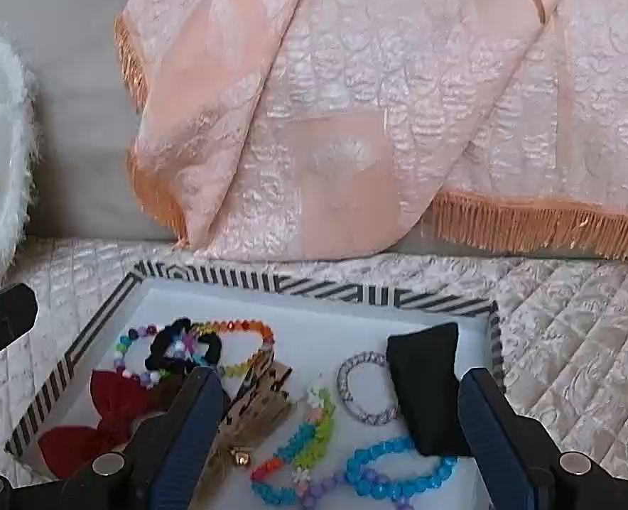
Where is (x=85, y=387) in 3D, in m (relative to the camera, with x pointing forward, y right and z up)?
(0.329, -0.198, -0.112)

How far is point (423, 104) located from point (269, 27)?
0.156m

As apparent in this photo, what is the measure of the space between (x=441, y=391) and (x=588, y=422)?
0.397 feet

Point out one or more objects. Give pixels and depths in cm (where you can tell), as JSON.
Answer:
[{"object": "silvery ring-shaped bracelet", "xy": [362, 393]}, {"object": "matte black wedge-shaped stand", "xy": [426, 386], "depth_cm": 27.2}]

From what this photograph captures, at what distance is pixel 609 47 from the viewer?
29.0cm

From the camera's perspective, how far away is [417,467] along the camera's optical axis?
253 mm

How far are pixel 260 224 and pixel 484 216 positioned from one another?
0.725 ft

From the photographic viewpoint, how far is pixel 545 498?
0.063 m

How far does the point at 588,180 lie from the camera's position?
1.112 ft

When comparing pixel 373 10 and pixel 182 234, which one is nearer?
pixel 373 10

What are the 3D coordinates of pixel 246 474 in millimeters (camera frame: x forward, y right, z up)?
(261, -46, -145)

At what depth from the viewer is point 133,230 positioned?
21.41 inches

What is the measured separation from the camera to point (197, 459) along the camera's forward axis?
0.090 meters

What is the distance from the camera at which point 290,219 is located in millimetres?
432

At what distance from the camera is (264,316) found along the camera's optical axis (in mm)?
378

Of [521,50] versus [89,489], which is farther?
[521,50]

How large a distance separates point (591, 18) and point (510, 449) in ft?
1.262

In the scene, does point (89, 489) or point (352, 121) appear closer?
point (89, 489)
